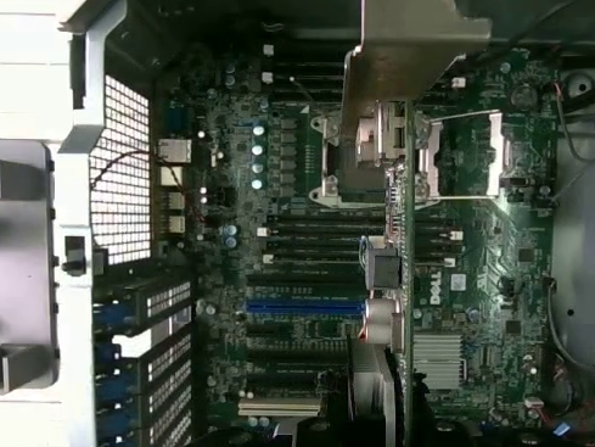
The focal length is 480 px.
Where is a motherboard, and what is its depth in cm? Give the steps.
Location: (275, 252)
Opposite edges: (167, 233), (550, 245)
Apparent size = √((550 − 167)² + (245 − 233)²) = 383 px
Physical size ≈ 30.0 cm
Depth = focal length × physical size ÷ apparent size = 480 × 30.0 ÷ 383 = 37.6 cm
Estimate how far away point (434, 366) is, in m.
0.383
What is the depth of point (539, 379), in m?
0.388
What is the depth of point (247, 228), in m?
0.379
